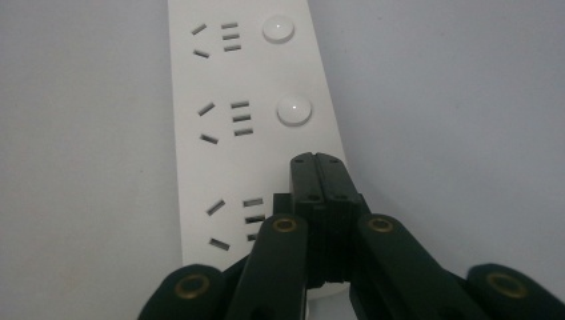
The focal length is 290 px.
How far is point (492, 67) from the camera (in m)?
0.160
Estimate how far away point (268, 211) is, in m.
0.105
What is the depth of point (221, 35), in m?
0.130
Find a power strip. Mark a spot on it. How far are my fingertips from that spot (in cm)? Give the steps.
Where the fingertips would meet: pixel (304, 182), depth: about 11.2 cm
Power strip: pixel (256, 116), depth: about 11.8 cm
Forward = object depth - fingertip depth = 11.8 - 11.2 = 0.6 cm
Right of the fingertips: about -1.9 cm
Down from the fingertips: about -2.6 cm
Total distance = sqrt(forward^2 + right^2 + down^2) = sqrt(0.6^2 + (-1.9)^2 + (-2.6)^2) = 3.3 cm
